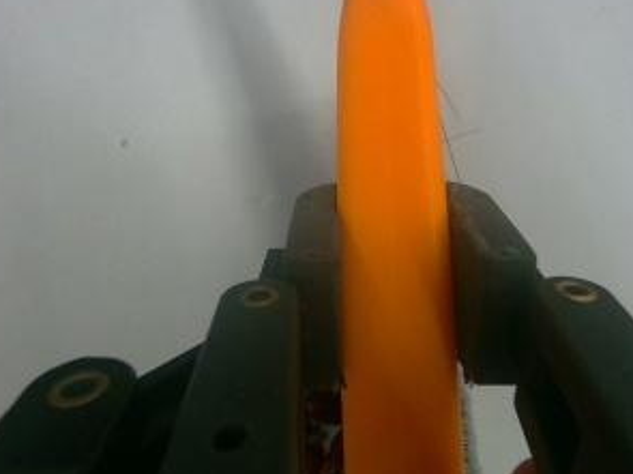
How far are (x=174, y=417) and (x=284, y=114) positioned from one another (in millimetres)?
115

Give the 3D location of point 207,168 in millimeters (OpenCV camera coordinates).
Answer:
(-34, -22, 152)

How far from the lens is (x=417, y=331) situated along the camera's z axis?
0.083 meters

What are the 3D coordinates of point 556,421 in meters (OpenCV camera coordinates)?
(0.035, 0.027, 0.065)

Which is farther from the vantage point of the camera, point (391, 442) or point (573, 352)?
point (391, 442)

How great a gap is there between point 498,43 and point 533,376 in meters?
0.160

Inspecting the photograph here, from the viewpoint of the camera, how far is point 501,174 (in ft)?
0.548

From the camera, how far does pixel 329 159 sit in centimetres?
15.8

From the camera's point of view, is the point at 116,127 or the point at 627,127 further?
the point at 627,127

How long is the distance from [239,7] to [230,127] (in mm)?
51

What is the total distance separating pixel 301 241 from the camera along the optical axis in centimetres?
8.3

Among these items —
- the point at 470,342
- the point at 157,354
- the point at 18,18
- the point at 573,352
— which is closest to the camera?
the point at 573,352

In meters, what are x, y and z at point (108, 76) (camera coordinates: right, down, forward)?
(-0.067, -0.053, 0.156)

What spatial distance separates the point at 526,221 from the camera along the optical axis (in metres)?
0.162

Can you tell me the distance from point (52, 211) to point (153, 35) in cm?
6.9

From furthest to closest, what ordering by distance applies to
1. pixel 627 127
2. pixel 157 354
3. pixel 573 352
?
pixel 627 127, pixel 157 354, pixel 573 352

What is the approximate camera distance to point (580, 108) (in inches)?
7.19

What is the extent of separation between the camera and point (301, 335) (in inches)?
2.67

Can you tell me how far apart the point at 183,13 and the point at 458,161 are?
4.39 inches

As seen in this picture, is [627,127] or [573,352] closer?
[573,352]

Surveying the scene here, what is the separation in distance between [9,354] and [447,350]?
11.3 centimetres

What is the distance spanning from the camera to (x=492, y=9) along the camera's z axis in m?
0.192

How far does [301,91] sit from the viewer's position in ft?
0.542
